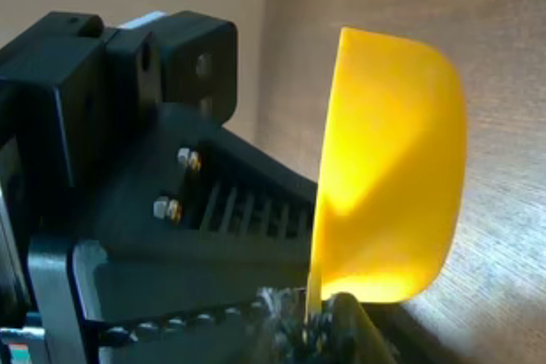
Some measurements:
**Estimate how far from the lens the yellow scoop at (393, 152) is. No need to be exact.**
10 cm

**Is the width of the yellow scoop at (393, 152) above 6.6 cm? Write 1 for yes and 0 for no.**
0

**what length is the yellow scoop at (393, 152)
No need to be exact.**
5 cm

